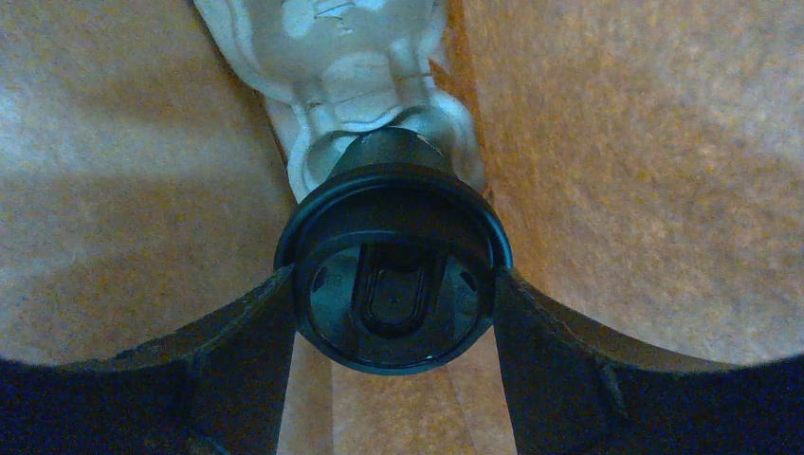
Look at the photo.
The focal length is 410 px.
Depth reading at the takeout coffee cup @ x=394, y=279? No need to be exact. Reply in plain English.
The range from the camera to the takeout coffee cup @ x=394, y=279 is 13 centimeters.
